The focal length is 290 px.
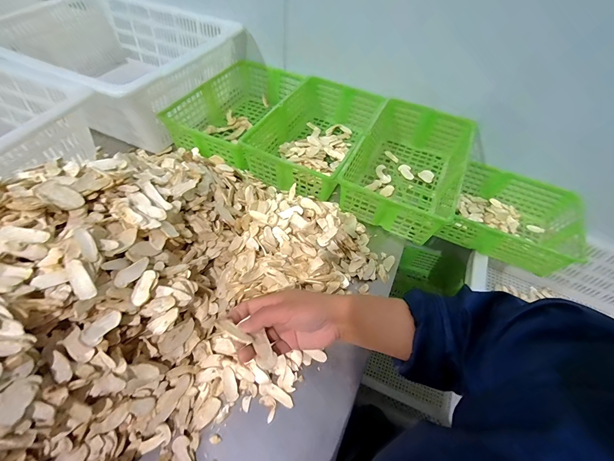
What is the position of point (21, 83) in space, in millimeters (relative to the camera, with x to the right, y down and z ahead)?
(-559, -288, 570)

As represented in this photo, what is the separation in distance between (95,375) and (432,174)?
28.23 inches

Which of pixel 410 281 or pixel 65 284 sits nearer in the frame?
pixel 65 284

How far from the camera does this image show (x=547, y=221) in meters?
0.75

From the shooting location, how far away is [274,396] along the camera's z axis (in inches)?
16.17

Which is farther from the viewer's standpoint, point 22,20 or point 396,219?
point 22,20

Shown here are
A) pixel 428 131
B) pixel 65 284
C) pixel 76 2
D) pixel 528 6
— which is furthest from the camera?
pixel 76 2

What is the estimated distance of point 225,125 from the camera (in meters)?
0.79

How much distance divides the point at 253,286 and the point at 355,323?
0.19 m

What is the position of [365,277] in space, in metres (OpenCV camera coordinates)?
(0.105, 0.084, 0.526)

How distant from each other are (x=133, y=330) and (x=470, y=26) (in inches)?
30.55

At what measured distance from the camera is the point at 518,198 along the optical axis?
761 millimetres

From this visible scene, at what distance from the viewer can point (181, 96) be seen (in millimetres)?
682

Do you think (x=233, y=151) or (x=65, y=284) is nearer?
(x=65, y=284)

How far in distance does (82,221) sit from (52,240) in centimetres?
3.7

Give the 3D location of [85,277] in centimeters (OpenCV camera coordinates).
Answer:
(-24.6, 5.2, 32.3)

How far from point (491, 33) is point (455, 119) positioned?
183 millimetres

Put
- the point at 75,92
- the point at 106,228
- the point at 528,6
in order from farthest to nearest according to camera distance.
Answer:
the point at 75,92, the point at 528,6, the point at 106,228

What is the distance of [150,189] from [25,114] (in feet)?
1.57

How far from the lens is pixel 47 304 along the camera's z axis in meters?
0.30

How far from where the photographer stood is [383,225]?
591mm

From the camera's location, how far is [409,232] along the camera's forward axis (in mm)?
566

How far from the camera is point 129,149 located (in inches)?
28.49
